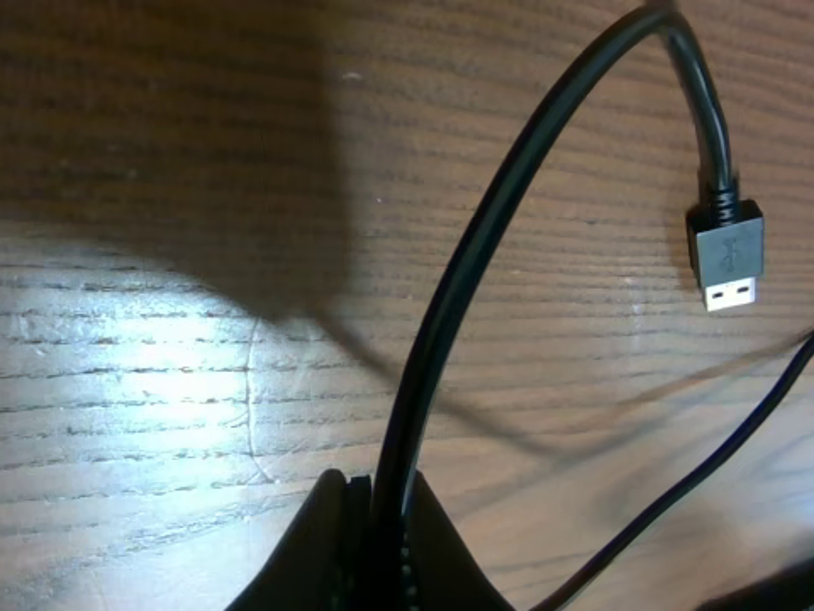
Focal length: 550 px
Teleop here, how wide is the black USB plug at (726, 223) so I can set the jaws?
1.8cm.

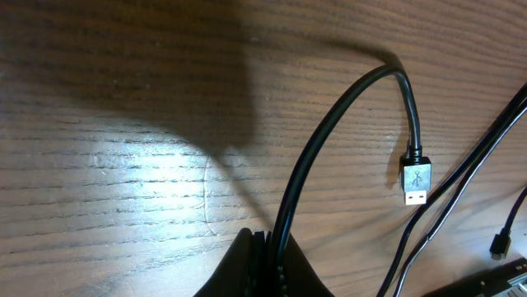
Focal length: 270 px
Teleop here, how wide is the plug at (416, 164) so I can set the jaws?
1.9cm.

